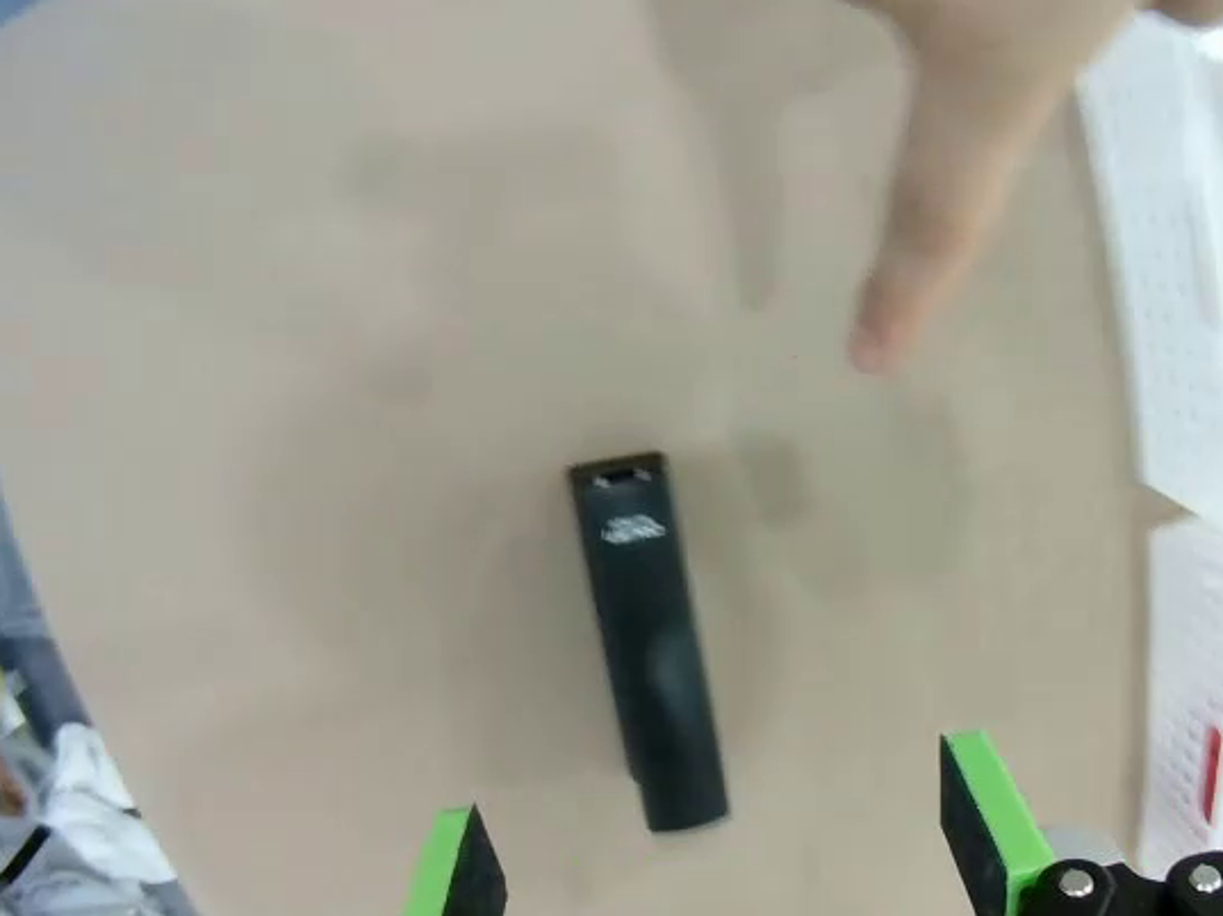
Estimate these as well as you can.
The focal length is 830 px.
The true length of the stapler, not its pixel size, is 4.7 inches.
The true width of the stapler is 1.1 inches.
The stapler sits 9.6 inches from the camera.
